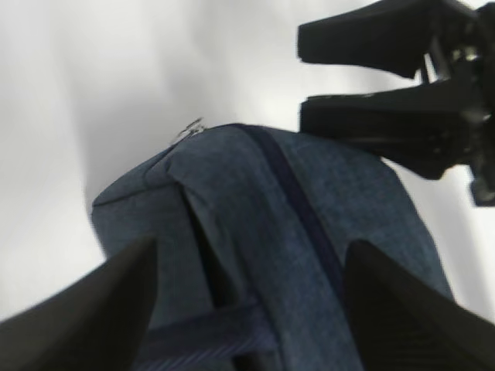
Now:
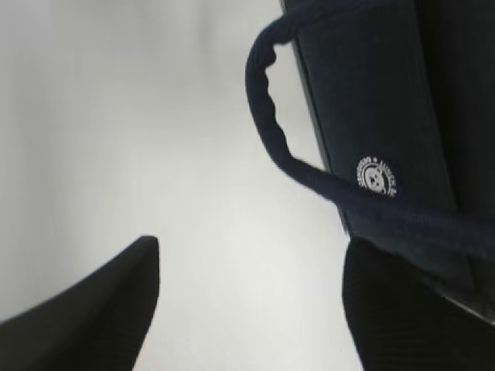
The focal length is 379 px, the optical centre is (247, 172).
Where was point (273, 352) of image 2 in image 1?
out of view
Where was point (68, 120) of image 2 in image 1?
out of view
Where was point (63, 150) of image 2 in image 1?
out of view
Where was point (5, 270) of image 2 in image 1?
out of view
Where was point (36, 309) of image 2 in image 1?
on the gripper
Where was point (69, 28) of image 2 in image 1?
out of view
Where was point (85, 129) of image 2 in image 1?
out of view
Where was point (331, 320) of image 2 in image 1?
out of view
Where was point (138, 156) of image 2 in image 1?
out of view
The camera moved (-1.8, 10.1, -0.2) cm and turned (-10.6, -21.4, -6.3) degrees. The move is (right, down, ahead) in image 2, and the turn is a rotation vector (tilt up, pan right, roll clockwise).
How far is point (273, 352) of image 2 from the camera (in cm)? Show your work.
In image 1: out of view, so can't triangulate
Estimated depth ≈ 36.5 cm
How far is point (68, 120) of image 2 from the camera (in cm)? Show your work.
In image 1: out of view, so can't triangulate
Estimated depth ≈ 33.2 cm
